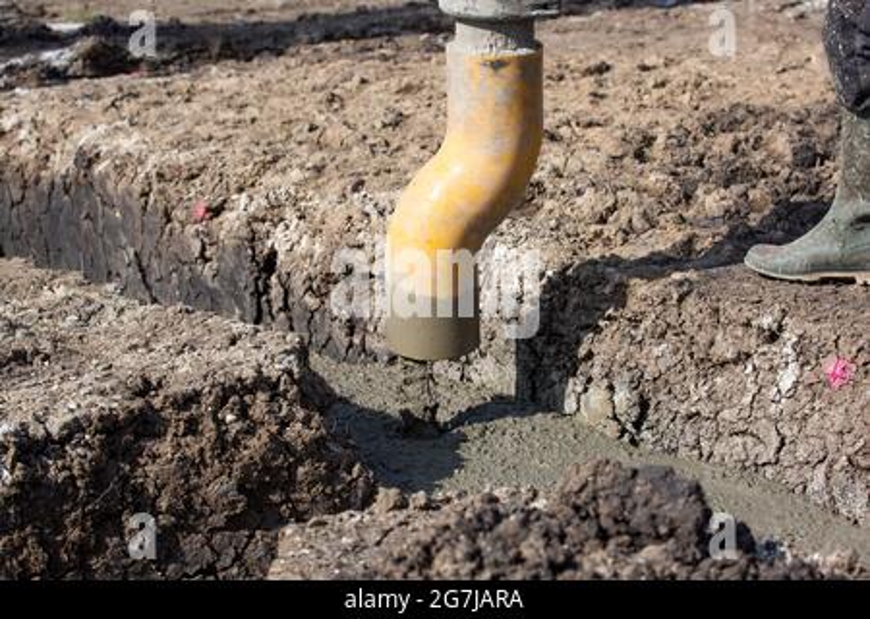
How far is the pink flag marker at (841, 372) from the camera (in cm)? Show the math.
Edges: (837, 356), (837, 387)
Physical span parallel to the image plane: about 7.9 cm
Span in pixels = 387 - 356 = 31 px
Focal length: about 1640 px
Distance from the camera = focal length * physical span / span in pixels = 1640 * 7.9 / 31 = 417.9 cm
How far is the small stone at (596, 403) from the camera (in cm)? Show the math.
Edges: (596, 385), (596, 425)
Physical span parallel to the image plane: about 11.2 cm
Span in pixels = 425 - 385 = 40 px
Distance from the camera = focal length * physical span / span in pixels = 1640 * 11.2 / 40 = 459.2 cm
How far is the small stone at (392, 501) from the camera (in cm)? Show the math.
Edges: (374, 501), (407, 501)
Physical span parallel to the image plane: about 7.3 cm
Span in pixels = 407 - 374 = 33 px
Distance from the camera = focal length * physical span / span in pixels = 1640 * 7.3 / 33 = 362.8 cm
